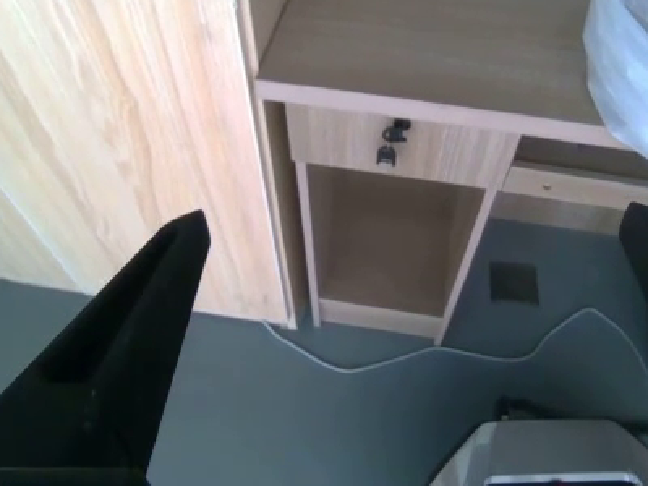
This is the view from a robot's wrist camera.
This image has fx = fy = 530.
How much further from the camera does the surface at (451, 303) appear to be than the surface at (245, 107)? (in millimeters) The surface at (451, 303) sits 332 mm further back.
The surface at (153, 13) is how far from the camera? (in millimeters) I'd say 576 mm.
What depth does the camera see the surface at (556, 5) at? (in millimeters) The depth is 709 mm.
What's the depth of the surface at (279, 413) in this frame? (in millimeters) It's about 1092 mm away.
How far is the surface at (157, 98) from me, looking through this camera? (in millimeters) About 671 mm.
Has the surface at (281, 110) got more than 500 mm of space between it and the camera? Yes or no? yes
